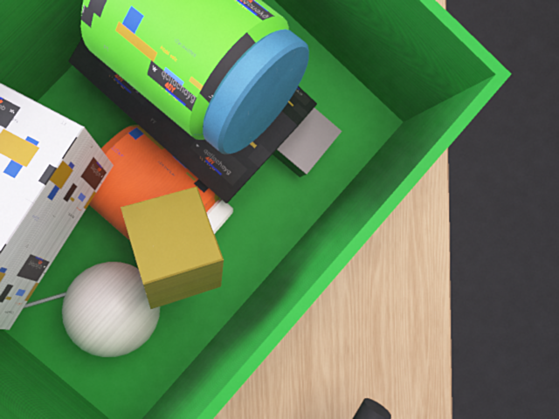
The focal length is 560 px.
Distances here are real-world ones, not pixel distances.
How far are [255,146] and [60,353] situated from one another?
0.246 meters

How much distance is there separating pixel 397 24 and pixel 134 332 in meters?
0.290

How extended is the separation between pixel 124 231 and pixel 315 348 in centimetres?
20.0

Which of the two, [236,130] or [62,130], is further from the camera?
[62,130]

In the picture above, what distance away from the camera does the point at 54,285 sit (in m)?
0.473

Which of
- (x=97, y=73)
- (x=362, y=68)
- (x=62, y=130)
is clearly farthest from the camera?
(x=362, y=68)

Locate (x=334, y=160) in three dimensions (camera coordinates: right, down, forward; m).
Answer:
(0.049, -0.044, 0.506)

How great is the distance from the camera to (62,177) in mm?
340

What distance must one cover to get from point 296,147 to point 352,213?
0.098 m

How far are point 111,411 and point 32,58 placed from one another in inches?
11.48

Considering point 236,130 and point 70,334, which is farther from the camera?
point 70,334

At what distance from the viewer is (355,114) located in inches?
20.06

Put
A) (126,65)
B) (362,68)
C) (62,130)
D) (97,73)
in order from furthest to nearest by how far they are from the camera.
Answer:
(362,68), (97,73), (62,130), (126,65)

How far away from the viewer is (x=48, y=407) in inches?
16.28

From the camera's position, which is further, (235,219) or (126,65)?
(235,219)

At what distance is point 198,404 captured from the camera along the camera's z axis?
344 millimetres

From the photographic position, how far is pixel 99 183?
0.398 metres

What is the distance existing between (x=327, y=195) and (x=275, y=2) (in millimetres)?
180

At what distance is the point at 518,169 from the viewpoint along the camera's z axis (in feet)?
4.993

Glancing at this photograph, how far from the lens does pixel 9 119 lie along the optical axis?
0.333m

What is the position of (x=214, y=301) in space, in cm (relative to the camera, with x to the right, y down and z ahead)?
(-5.7, 8.0, 48.9)

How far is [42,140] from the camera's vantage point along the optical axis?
0.331 m

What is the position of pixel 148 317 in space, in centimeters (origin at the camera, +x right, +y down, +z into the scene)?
(-10.0, 8.2, 42.5)
